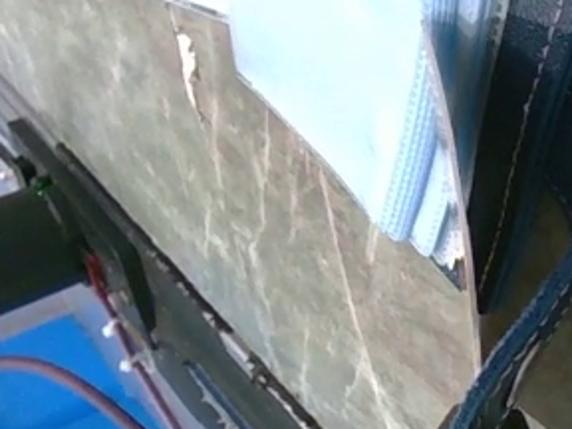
From the viewpoint of this photo, the surface at column 429, row 356 is 20.2 cm away.
From the viewpoint of this photo, the surface at column 408, row 328 is 20.7 cm away.
The surface at column 70, row 396 lies at roughly 75.2 cm from the camera.
When the surface at column 199, row 205 and the surface at column 64, row 8 are compared by camera distance, the farther is the surface at column 64, row 8.
When the surface at column 140, row 263 and the surface at column 386, row 283 are compared by distance to the camera, the closer is the surface at column 386, row 283.
Going straight from the surface at column 429, row 356 to the surface at column 386, row 283 covers 2.1 cm.
Between the surface at column 140, row 263 and the surface at column 408, row 328, the distance is 28.9 cm.
